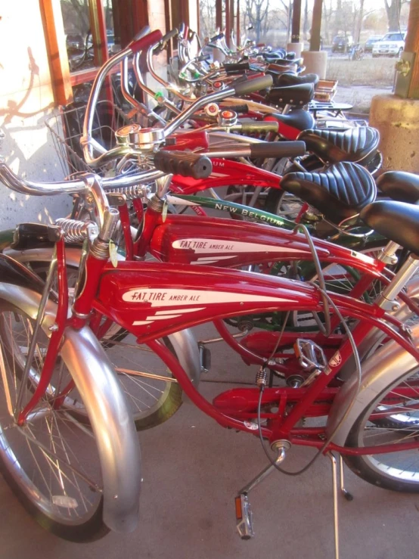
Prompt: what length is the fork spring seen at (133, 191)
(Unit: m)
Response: 0.11 m

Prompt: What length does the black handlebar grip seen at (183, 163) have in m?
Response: 0.10 m

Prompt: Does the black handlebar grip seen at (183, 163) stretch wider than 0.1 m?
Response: no

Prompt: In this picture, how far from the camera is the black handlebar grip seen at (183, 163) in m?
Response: 1.02 m

